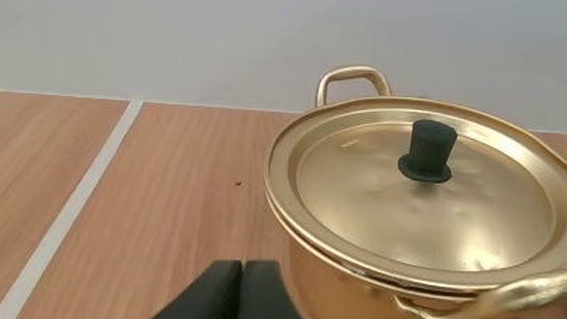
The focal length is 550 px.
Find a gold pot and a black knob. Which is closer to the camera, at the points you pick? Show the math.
Gold pot: at (437, 240), depth ≈ 24.6 cm
Black knob: at (426, 151), depth ≈ 27.0 cm
Depths: 24.6 < 27.0
Answer: gold pot
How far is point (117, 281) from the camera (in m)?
0.31
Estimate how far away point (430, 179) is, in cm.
27.4
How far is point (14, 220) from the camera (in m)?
0.35
